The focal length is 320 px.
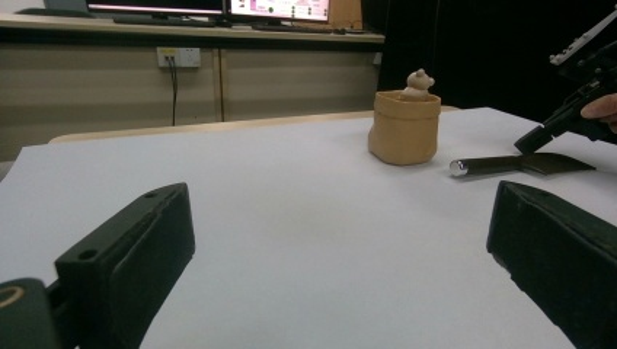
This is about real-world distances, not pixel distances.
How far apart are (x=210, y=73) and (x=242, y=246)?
1.34 m

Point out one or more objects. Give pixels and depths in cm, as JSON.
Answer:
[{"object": "cup", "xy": [403, 127], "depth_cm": 35.6}, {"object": "knife", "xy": [524, 165], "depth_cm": 38.7}]

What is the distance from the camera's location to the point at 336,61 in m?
1.66

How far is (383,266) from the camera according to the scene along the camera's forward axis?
225 mm

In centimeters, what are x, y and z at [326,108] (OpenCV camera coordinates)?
(9.8, -37.0, 175.3)

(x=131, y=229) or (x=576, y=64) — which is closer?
(x=131, y=229)

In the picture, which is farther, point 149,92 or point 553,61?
point 149,92

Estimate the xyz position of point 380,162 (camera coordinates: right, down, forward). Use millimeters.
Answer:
(87, -16, 385)

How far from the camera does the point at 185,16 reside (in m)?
1.60

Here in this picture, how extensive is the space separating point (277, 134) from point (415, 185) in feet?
0.66

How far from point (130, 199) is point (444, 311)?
0.866ft

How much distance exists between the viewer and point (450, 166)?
36.3 centimetres

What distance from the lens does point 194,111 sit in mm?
1456

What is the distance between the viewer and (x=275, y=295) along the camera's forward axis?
0.20 m

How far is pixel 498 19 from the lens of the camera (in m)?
1.07

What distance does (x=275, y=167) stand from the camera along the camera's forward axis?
0.35 m

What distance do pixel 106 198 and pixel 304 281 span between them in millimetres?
197

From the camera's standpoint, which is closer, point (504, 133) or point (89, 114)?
point (504, 133)
